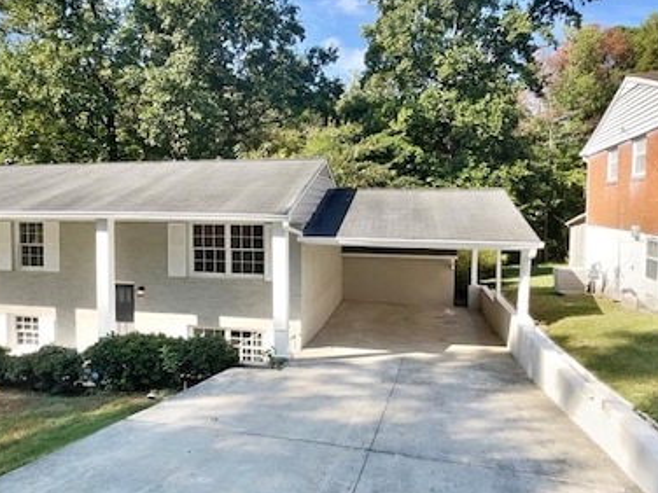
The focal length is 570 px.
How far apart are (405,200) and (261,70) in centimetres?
1424

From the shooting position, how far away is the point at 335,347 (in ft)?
38.1

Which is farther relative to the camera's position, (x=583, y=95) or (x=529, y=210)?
(x=583, y=95)

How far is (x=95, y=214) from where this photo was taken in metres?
10.8

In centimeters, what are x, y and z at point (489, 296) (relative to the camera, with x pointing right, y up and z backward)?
(433, -140, -1574)

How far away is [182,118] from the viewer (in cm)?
2201

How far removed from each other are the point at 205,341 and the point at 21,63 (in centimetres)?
1786

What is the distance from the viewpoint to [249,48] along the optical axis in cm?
2567

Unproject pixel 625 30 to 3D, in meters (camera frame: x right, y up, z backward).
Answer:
(18.22, 13.25, -37.51)

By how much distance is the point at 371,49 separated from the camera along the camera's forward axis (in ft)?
83.9

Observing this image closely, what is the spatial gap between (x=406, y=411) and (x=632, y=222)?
1173cm

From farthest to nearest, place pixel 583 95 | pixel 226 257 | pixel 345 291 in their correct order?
pixel 583 95, pixel 345 291, pixel 226 257

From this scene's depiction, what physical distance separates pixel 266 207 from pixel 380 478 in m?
6.16

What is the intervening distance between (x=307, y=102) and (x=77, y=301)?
16767mm

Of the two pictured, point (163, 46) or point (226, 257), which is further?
point (163, 46)

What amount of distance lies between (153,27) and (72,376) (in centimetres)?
1825

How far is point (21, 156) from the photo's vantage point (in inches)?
913

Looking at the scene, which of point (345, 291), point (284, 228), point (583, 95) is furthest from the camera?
point (583, 95)

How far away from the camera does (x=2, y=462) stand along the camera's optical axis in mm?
5547

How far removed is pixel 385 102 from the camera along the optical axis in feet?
79.2

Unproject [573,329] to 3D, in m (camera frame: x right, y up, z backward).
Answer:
(5.29, -1.85, -12.67)

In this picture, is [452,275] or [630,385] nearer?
[630,385]

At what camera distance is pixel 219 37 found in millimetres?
24537
